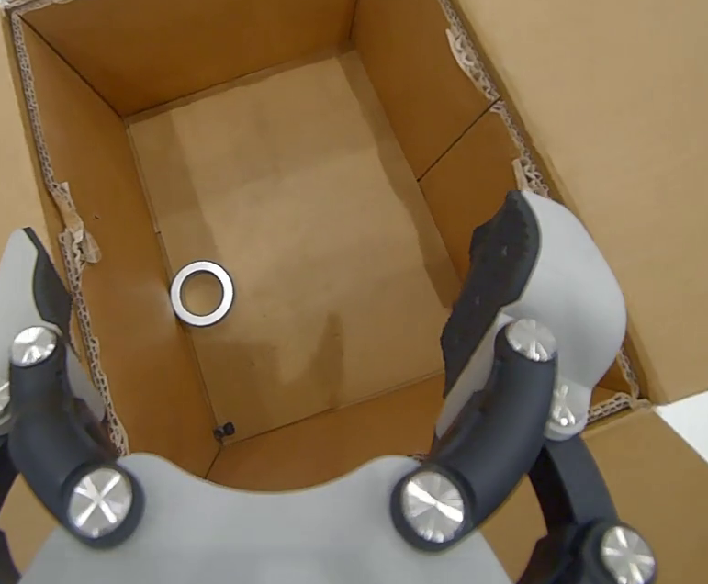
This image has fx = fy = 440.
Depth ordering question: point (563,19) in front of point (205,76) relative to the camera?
Yes.

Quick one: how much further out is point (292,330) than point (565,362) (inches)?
10.5

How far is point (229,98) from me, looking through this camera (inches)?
13.8

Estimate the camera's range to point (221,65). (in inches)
12.7

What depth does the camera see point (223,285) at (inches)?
13.3

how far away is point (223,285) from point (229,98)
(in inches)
6.4

